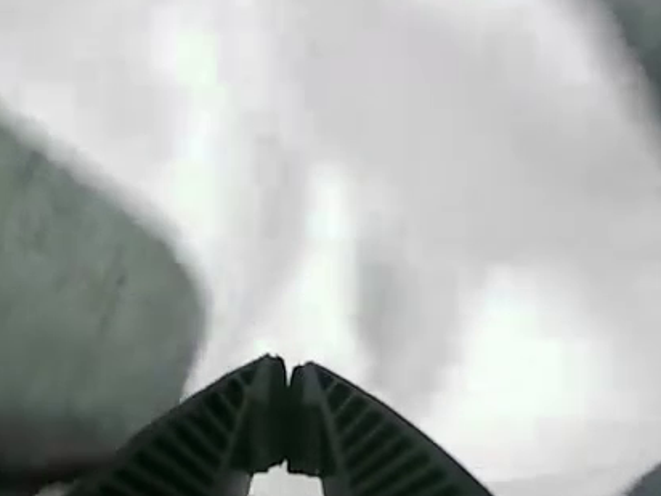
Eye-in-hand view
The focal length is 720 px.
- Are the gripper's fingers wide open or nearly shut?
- Nearly shut
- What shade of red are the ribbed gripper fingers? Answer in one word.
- Black
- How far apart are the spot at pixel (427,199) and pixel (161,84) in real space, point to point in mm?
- 68 mm
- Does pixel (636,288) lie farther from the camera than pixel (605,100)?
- Yes
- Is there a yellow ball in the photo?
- No, there isn't one.
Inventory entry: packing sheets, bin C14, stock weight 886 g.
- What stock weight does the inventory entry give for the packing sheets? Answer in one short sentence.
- The stock weight is 886 g.
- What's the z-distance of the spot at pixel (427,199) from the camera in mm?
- 176 mm
